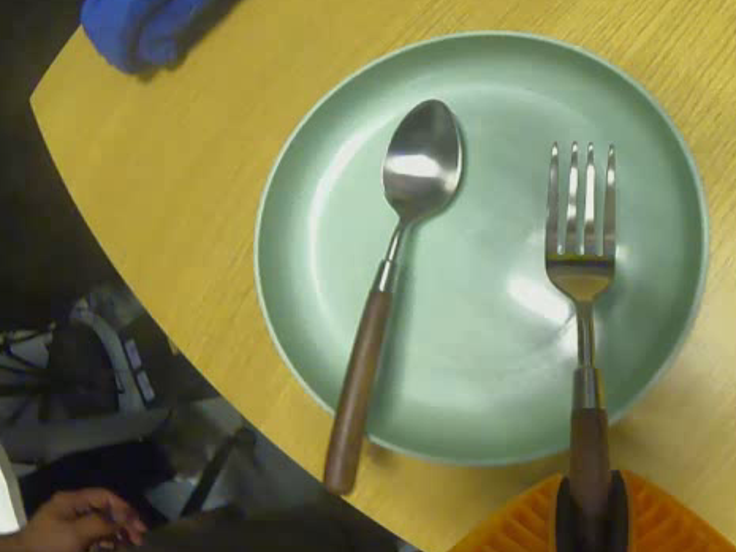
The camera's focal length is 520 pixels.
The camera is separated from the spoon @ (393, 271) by 24.3 cm.
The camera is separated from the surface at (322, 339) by 26.1 cm.
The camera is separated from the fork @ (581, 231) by 19.5 cm.
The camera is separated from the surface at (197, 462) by 125.3 cm.
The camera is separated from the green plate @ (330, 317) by 26.5 cm.
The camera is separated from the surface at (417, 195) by 24.6 cm.
